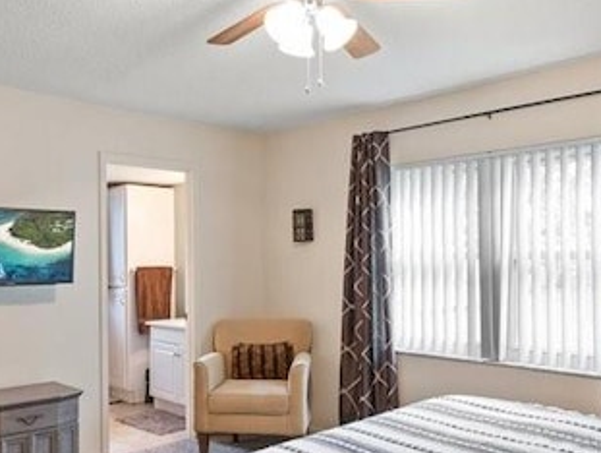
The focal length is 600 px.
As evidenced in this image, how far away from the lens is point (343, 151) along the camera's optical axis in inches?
178

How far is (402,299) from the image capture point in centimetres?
417

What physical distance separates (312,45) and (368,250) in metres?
2.22

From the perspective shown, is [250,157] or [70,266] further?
[250,157]

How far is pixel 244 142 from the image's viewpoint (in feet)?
16.4

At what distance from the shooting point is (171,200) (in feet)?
19.7

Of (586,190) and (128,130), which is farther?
(128,130)

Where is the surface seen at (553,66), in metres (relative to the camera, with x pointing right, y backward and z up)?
(1.39, -3.48, 0.87)

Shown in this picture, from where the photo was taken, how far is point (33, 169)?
3721 mm

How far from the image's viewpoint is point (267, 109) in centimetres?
430

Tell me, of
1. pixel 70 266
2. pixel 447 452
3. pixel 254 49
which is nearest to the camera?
pixel 447 452

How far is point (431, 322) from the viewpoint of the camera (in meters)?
4.01

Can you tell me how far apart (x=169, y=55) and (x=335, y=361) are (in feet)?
8.24

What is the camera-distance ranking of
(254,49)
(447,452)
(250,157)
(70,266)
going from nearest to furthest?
(447,452)
(254,49)
(70,266)
(250,157)

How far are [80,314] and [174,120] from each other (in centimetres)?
159

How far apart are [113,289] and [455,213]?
344 cm

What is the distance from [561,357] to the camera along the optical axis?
343 centimetres

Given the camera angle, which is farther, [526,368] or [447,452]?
[526,368]

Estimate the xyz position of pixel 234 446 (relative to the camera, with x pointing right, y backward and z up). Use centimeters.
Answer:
(-50, -437, -166)

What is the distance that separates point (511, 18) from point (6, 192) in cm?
292

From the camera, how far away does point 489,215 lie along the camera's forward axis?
12.4 feet

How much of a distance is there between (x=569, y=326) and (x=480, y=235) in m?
0.75

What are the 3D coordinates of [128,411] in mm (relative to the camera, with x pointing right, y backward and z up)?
(-1622, -5414, -1737)
